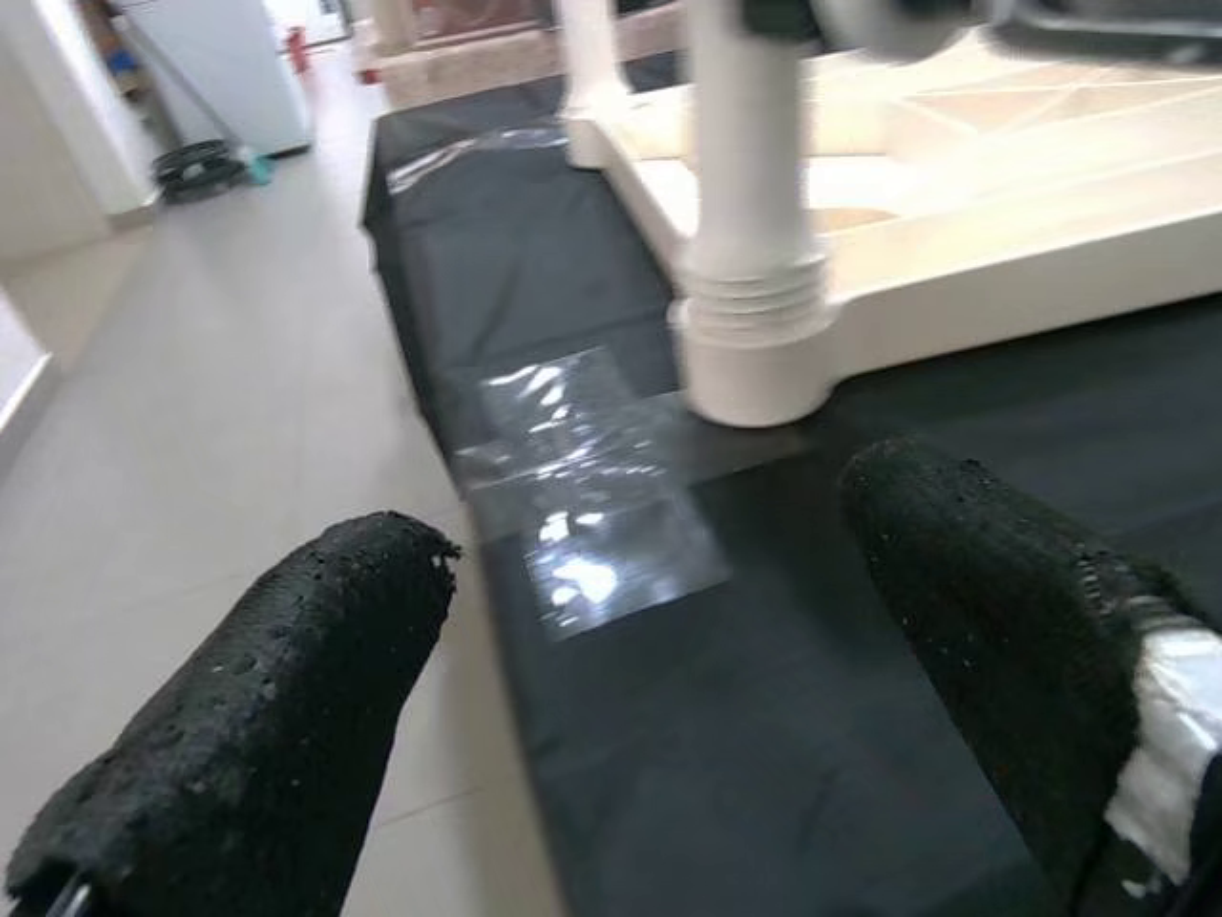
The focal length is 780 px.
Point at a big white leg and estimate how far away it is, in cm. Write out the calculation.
Pixel: (579, 109)
Edge pixels: (567, 84), (624, 80)
Apparent size = √((624 - 567)² + (84 - 80)²) = 57 px
Real size ≈ 3.7 cm
Depth = focal length · real size / apparent size = 780 · 3.7 / 57 = 50.6 cm
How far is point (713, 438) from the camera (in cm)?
27.6
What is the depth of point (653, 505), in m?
0.252
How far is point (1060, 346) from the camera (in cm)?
28.8
